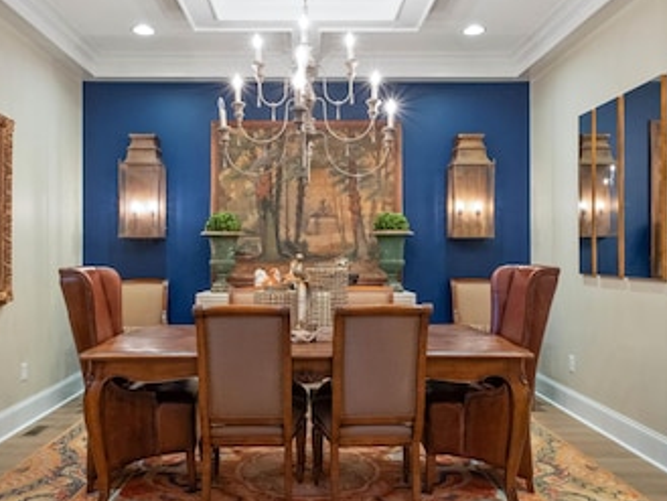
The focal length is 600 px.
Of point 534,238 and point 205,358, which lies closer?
point 205,358

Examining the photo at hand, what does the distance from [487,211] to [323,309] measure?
2.50 m

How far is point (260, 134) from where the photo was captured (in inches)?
210

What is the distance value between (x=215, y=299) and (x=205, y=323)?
2.46 meters

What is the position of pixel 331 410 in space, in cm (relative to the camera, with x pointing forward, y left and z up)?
(273, 1, -73)

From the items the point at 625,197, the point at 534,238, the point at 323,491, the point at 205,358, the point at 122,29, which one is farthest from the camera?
the point at 534,238

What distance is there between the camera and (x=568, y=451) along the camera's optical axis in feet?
12.0

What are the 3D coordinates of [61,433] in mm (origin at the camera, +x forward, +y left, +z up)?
(3931, 1825, -1224)

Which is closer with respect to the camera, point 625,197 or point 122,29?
point 625,197

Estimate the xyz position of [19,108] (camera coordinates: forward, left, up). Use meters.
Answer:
(4.13, 2.21, 1.00)

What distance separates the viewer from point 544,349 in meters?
5.05

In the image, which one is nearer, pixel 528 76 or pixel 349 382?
pixel 349 382

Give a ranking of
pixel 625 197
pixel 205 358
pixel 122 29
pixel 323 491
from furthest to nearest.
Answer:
pixel 122 29
pixel 625 197
pixel 323 491
pixel 205 358

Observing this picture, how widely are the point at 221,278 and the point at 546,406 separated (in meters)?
2.82

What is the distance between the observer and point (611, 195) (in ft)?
13.0

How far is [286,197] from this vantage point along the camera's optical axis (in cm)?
533

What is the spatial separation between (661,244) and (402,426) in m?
1.88

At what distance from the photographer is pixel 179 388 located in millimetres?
3078

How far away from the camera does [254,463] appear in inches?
134

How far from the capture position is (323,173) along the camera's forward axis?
534cm

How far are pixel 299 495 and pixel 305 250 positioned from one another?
2.68m

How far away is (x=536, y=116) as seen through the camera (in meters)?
5.37

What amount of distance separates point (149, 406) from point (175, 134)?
3.04 m
